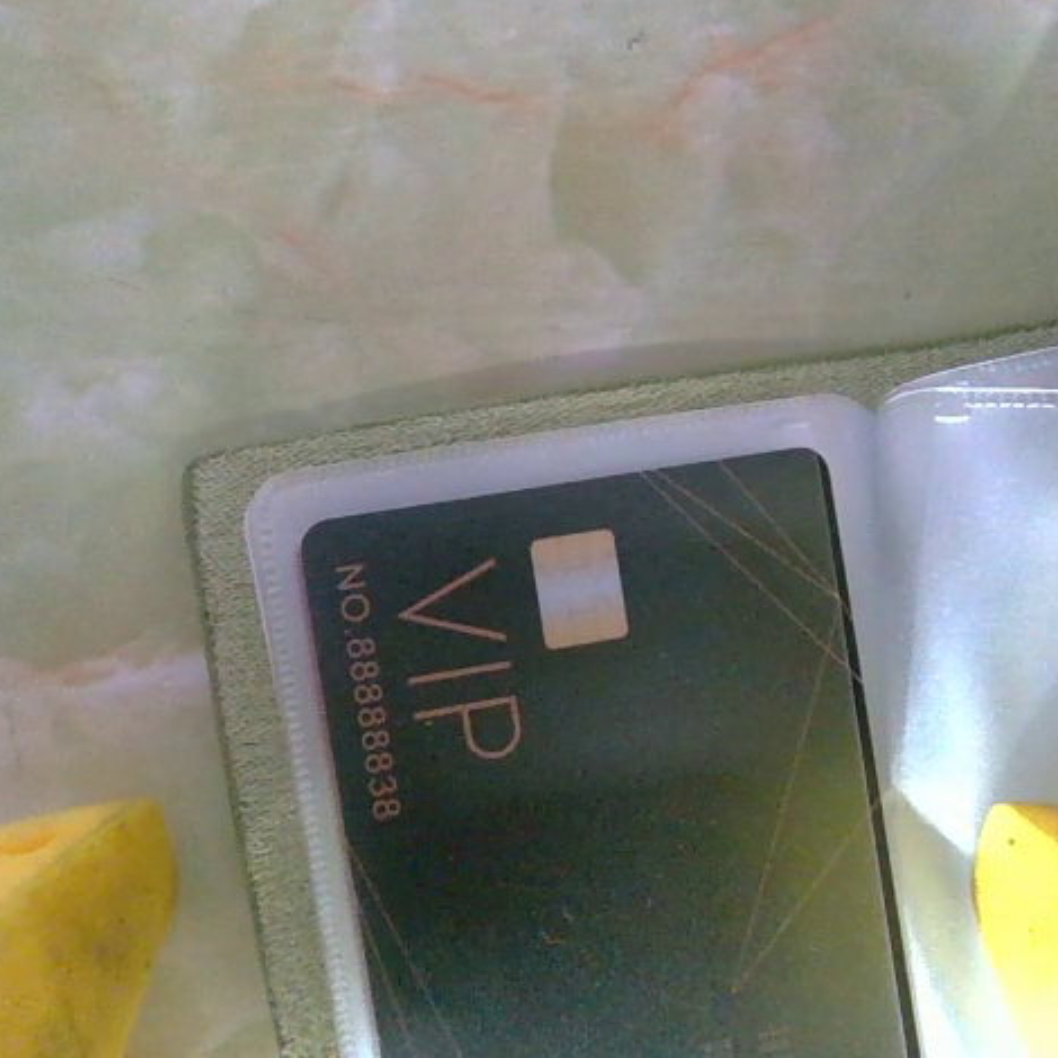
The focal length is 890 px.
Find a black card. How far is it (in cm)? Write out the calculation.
Position in the image: (593, 687)
Opposite edges: (344, 828), (867, 749)
Span in the image = sqrt((867 - 344)^2 + (828 - 749)^2) = 529 px
Actual span ≈ 5.8 cm
Distance from the camera = focal length * actual span / span in the image = 890 * 5.8 / 529 = 9.8 cm
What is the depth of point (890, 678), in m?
0.100
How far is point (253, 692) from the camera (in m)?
0.095
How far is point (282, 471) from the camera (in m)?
0.096
